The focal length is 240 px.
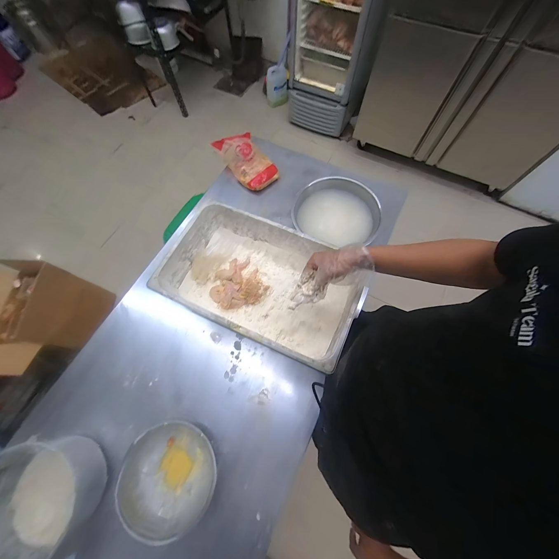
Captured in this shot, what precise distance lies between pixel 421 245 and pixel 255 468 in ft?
2.25

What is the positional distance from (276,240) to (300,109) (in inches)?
82.91

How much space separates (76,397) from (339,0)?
95.47 inches

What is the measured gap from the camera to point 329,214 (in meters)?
0.86

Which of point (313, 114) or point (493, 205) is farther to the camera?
point (313, 114)

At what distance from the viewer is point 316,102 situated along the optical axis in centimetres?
212.3

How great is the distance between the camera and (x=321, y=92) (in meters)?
2.03

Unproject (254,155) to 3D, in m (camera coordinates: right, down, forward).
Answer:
(-0.097, -0.477, 0.909)

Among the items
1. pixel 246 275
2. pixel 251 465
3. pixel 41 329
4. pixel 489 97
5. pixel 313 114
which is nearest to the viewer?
pixel 251 465

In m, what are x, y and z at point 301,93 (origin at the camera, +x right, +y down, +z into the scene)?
(0.192, -1.645, 2.098)

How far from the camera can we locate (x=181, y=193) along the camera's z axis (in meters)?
2.33

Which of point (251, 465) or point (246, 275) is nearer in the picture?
point (251, 465)

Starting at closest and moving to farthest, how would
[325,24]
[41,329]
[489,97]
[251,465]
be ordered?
[251,465] < [41,329] < [489,97] < [325,24]

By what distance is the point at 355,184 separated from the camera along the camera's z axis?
0.82 m

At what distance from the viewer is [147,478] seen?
604mm

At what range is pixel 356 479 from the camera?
41.2cm

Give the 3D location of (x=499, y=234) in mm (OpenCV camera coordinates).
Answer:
(1744, -355, 1878)

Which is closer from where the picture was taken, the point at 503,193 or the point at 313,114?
the point at 503,193

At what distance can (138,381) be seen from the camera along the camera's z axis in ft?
2.22

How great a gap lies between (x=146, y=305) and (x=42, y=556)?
56.5cm

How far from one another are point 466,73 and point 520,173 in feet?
2.80

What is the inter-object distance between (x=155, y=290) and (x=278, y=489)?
2.013 ft

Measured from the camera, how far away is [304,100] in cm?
214.7
